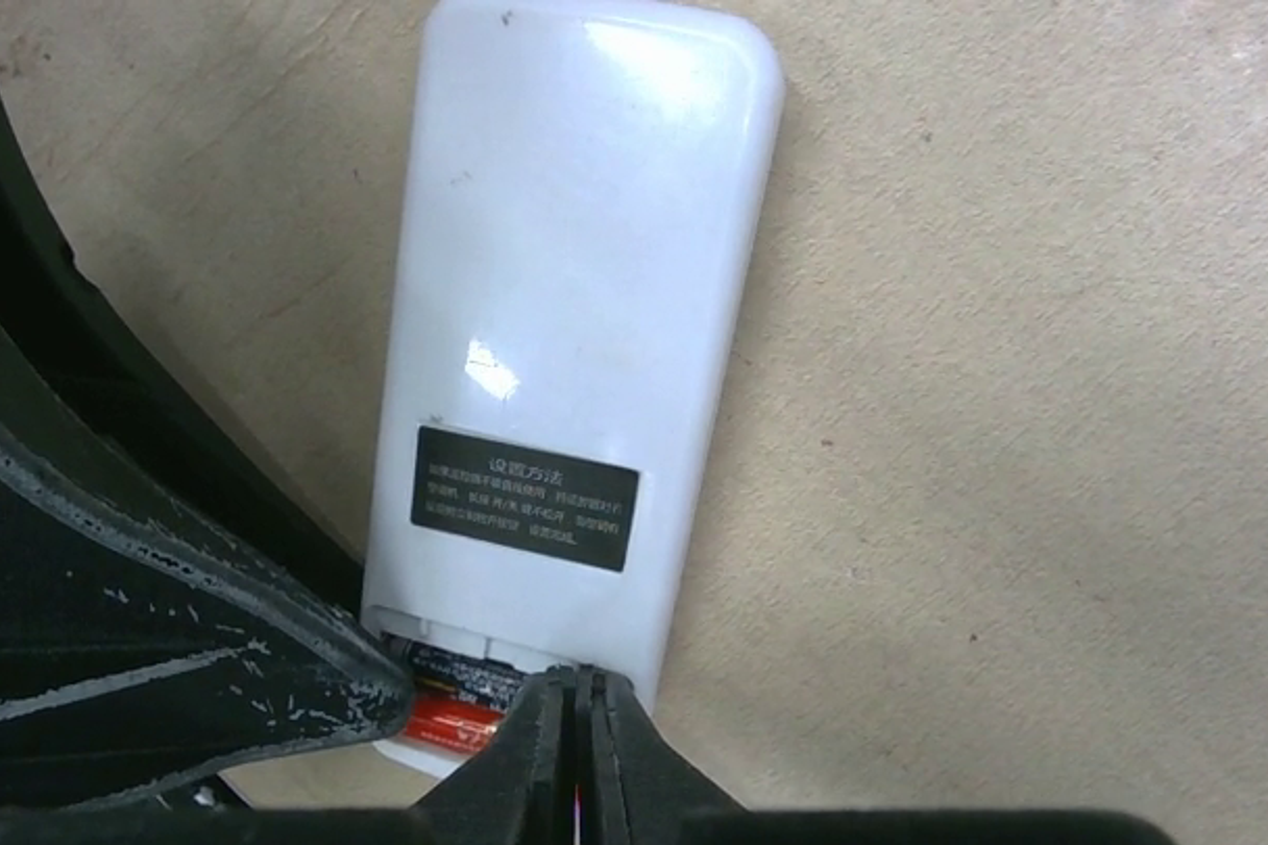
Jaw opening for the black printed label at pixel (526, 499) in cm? 1.7
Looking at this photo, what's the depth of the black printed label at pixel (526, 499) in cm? 14.9
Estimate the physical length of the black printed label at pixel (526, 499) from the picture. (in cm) 3.7
